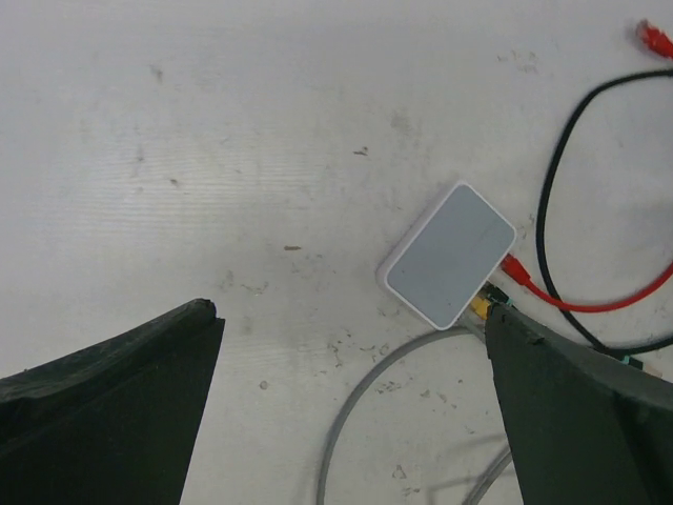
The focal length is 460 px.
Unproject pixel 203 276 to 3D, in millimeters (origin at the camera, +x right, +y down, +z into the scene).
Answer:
(-98, 18, 346)

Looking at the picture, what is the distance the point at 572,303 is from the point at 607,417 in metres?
0.371

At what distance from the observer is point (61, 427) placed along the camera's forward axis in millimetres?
76

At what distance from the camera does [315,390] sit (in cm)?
36.8

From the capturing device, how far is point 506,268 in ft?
1.204

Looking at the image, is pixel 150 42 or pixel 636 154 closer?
pixel 150 42

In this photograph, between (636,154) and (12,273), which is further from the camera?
(636,154)

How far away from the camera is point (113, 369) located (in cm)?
9.1

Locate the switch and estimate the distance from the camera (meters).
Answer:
(449, 254), 0.349 meters

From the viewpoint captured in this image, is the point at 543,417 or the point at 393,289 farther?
the point at 393,289

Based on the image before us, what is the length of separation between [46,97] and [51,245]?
0.100m

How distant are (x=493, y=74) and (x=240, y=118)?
0.679 feet

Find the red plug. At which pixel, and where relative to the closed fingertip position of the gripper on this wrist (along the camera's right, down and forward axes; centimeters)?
(516,271), offset (14.5, -0.3, 21.8)

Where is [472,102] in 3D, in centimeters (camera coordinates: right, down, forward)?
(11.2, -12.2, 36.6)

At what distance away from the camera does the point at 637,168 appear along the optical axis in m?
0.396

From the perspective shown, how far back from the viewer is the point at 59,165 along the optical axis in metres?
0.324

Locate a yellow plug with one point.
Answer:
(478,307)

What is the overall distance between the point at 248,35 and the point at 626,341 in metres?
0.423

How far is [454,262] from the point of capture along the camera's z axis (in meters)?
0.350

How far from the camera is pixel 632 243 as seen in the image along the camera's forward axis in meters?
0.403
